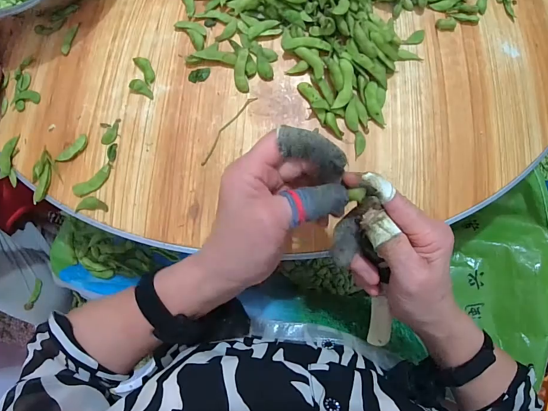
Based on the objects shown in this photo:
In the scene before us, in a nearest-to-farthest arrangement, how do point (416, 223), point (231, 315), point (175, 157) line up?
1. point (416, 223)
2. point (231, 315)
3. point (175, 157)

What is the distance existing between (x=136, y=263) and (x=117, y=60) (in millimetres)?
275

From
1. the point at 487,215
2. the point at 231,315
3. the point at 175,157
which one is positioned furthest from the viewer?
the point at 487,215

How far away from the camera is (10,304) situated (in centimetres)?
54.2

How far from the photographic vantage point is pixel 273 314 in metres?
0.36

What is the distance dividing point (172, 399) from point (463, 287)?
44.8 cm

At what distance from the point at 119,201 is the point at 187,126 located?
0.10 m

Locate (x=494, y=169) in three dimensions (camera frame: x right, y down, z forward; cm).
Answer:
(25.0, -3.7, 35.8)

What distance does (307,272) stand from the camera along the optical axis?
51.8 centimetres

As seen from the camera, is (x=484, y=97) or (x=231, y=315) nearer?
(x=231, y=315)

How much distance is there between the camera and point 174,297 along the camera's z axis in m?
0.26

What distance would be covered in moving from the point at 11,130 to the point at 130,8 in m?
0.21

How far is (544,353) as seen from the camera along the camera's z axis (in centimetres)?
40.6

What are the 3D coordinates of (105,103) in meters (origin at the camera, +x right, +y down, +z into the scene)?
(-0.187, -0.111, 0.362)

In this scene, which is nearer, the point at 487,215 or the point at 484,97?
the point at 484,97

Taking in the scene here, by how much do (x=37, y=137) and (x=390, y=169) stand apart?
399 millimetres

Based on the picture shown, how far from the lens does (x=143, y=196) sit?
0.35m

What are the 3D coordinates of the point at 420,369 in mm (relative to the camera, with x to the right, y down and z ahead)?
(140, 160, 306)

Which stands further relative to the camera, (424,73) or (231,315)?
(424,73)

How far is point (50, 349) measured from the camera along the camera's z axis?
26.1cm

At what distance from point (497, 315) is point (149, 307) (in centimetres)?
48.1

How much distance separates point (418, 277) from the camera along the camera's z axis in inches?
9.67

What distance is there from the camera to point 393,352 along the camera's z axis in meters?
0.36
